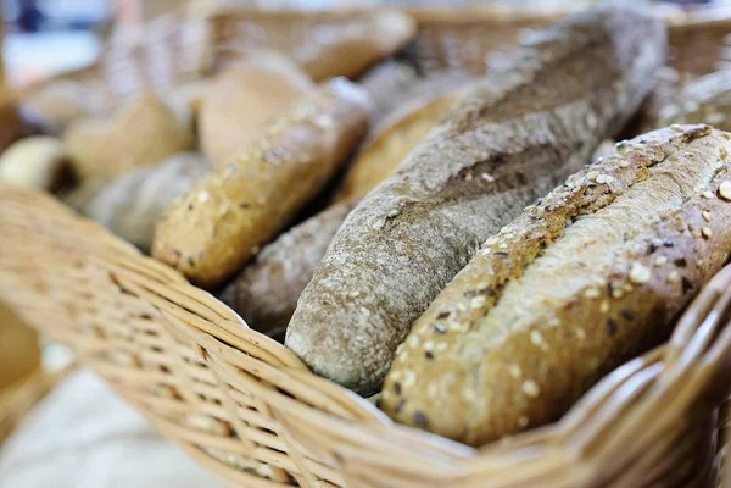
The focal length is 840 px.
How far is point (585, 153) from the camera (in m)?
0.47
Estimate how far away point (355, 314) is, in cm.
38.2
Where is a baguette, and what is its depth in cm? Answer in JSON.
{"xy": [468, 186], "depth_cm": 42.9}
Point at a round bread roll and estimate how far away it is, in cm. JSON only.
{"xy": [127, 138], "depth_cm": 66.9}
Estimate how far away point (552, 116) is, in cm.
46.1
